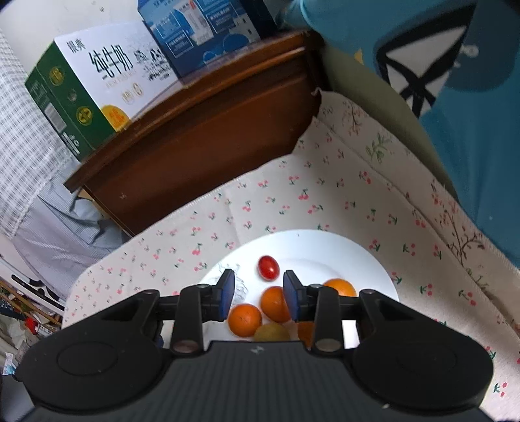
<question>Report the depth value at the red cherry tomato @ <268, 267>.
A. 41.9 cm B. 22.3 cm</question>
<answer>B</answer>
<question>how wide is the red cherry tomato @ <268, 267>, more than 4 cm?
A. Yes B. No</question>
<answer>B</answer>
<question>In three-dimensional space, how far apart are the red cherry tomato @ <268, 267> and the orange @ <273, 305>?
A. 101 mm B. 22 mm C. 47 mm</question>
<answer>C</answer>
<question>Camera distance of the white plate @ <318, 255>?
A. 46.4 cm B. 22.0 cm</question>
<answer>B</answer>
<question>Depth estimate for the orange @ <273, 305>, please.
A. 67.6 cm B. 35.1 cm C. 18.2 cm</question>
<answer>C</answer>
